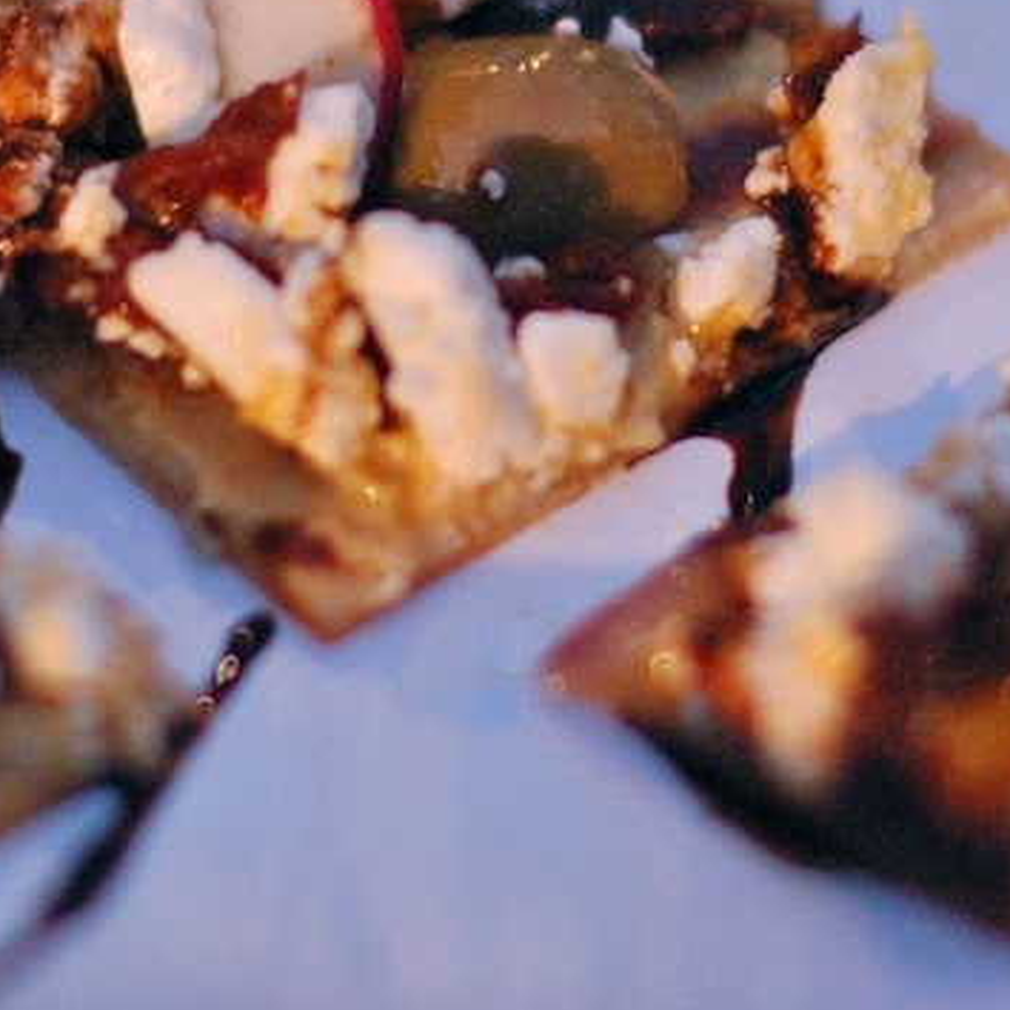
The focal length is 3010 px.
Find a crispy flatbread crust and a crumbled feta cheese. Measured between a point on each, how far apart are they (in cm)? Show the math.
Crispy flatbread crust: pixel (198, 420), depth ≈ 19.5 cm
Crumbled feta cheese: pixel (443, 343), depth ≈ 18.8 cm
Offset across the image ≈ 1.7 cm
Depth offset = 19.5 − 18.8 = 0.7 cm
Distance = √(offset across the image² + depth offset²) = √(1.7² + 0.7²) = 1.8 cm
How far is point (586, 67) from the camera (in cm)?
20.1
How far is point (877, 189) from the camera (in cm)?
19.9
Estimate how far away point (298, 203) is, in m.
0.193
